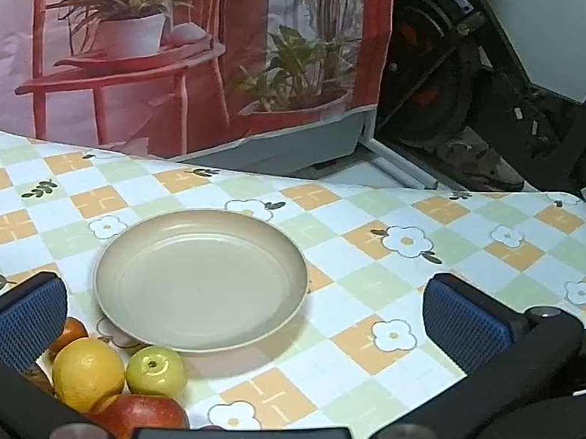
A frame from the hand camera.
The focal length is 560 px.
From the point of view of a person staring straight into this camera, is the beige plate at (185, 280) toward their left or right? right
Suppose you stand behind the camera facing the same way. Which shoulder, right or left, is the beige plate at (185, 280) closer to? left
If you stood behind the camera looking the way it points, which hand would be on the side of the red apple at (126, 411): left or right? left
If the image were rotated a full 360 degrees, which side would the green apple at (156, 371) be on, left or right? left
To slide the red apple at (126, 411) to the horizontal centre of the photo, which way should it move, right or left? right
